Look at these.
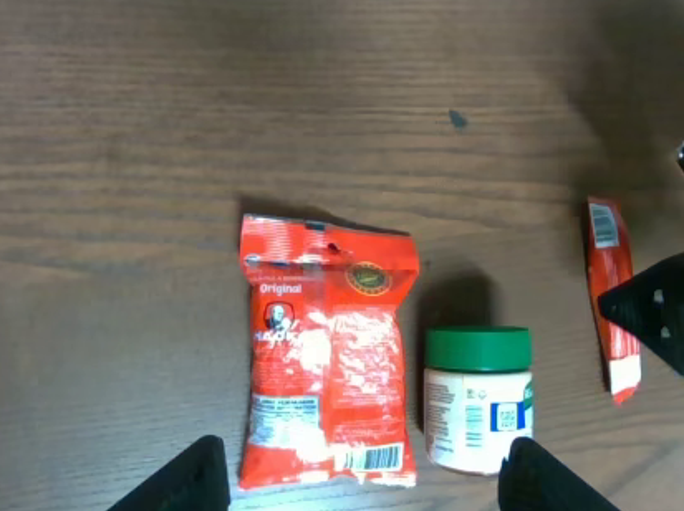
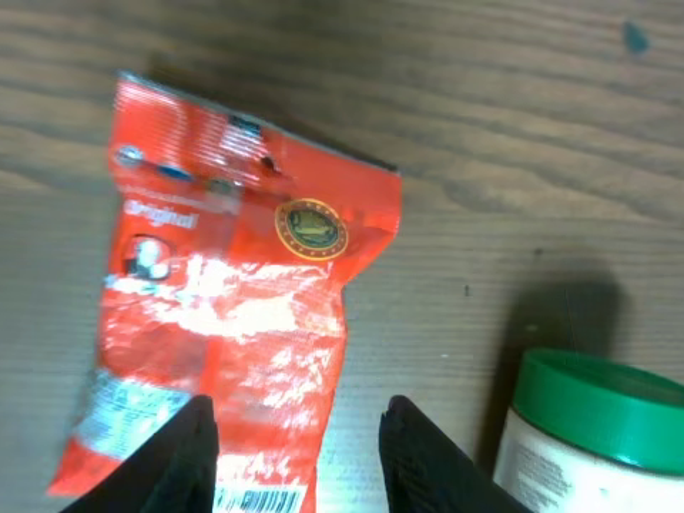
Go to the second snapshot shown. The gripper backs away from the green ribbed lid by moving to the left.
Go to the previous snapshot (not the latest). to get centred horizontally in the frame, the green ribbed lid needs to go left.
